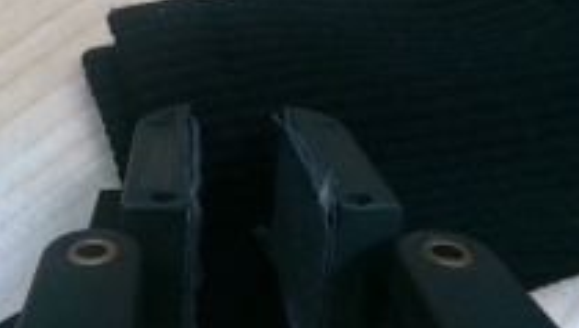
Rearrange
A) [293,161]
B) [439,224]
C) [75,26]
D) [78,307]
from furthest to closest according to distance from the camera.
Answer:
[75,26] → [439,224] → [293,161] → [78,307]

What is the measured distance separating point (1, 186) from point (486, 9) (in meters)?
0.111

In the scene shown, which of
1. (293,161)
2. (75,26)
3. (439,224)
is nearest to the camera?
(293,161)

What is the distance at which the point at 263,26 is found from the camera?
0.379 feet

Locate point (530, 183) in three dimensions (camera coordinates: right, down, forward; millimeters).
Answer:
(42, 3, 115)

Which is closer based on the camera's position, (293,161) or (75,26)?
(293,161)

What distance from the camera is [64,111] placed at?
0.405 ft

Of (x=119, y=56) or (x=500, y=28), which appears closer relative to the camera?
(x=119, y=56)

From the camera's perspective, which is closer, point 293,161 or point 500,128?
point 293,161

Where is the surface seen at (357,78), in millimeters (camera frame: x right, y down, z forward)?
(12, -16, 116)

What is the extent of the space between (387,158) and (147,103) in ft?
0.144

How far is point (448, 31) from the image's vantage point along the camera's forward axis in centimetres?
13.3

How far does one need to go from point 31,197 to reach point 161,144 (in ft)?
0.154

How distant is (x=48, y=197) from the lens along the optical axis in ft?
0.377

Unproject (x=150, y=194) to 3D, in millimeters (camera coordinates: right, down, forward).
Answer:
(-17, 4, 72)

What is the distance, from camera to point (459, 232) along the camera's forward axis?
0.110m

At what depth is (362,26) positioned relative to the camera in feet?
0.415

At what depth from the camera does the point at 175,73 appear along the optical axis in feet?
0.351

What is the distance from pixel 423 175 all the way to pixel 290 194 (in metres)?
0.032

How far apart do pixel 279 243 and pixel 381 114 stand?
3.4 cm

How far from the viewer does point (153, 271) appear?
72 mm

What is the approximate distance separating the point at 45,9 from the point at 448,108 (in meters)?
0.091

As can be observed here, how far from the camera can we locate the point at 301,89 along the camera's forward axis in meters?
0.112
